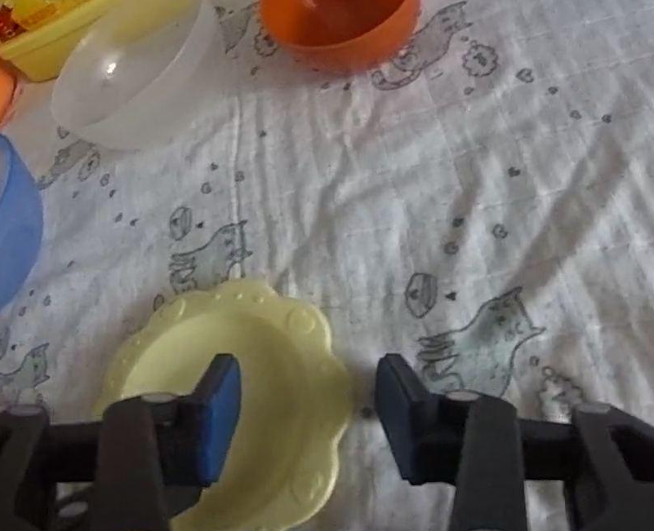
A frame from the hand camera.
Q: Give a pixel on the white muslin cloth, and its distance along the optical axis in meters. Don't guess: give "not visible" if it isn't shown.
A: (611, 109), 0.184 m
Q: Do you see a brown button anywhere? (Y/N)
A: N
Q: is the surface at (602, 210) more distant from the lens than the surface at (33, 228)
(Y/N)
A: N
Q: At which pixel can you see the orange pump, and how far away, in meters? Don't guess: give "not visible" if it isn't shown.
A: not visible
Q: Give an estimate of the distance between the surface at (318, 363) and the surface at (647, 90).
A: approximately 0.142 m
